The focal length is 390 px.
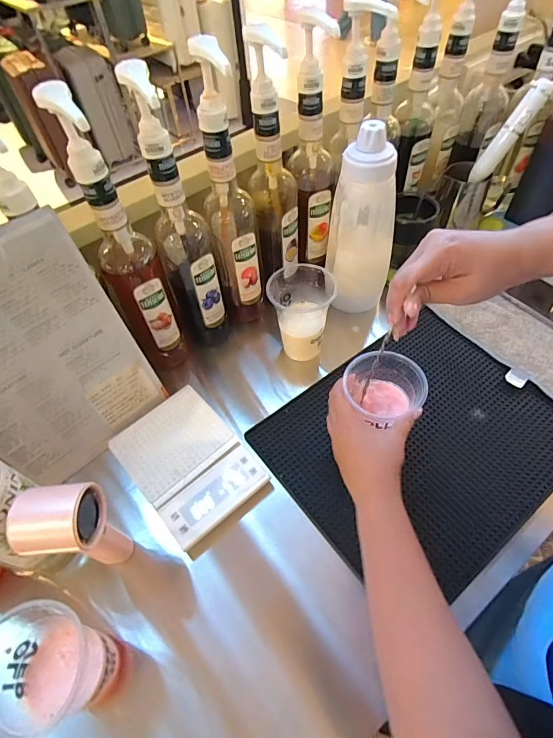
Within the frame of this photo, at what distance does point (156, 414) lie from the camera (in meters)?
0.534

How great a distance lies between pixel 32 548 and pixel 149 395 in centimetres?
24.1

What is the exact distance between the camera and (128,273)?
1.565ft

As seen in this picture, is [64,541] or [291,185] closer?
[64,541]

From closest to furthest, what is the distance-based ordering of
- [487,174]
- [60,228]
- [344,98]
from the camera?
1. [60,228]
2. [344,98]
3. [487,174]

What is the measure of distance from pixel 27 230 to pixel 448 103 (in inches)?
27.34

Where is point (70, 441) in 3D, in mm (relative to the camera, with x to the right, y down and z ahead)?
(-260, 91, 500)

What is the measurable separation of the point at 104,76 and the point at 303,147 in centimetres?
236.3

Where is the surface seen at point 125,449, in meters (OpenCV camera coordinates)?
(-0.192, 0.102, 0.502)

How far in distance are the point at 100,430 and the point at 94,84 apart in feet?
8.478

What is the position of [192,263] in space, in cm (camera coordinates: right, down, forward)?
(-10.8, -13.6, 50.9)

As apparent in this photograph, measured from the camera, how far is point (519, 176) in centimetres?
73.2

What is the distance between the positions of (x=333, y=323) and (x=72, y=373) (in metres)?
0.380

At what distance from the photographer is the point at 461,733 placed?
9.28 inches

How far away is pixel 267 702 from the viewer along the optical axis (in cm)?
85.1

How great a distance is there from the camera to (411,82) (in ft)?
2.002

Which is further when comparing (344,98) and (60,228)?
(344,98)

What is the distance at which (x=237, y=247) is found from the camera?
54.1 centimetres

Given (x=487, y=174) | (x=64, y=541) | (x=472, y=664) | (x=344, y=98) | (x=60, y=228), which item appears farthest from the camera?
(x=487, y=174)

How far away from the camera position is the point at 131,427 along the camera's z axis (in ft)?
1.711

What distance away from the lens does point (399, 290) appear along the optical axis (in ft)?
1.057

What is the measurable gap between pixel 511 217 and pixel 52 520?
862 mm

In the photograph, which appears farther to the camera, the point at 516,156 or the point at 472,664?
the point at 516,156
